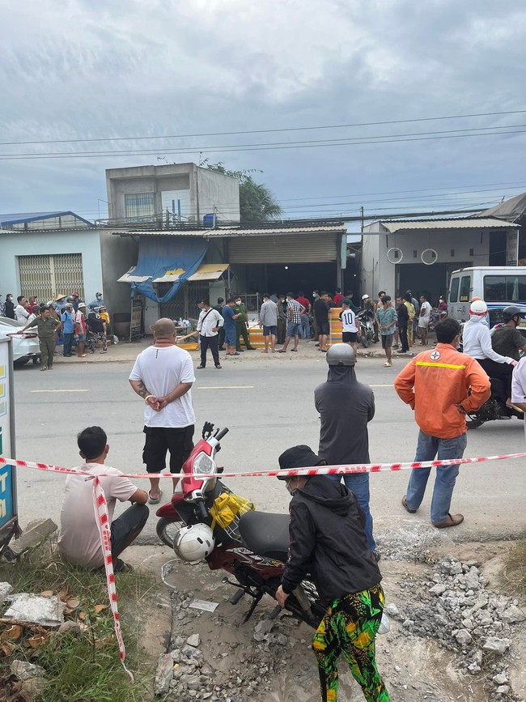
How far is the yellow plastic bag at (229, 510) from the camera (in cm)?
368.0
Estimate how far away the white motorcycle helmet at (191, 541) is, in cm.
355.7
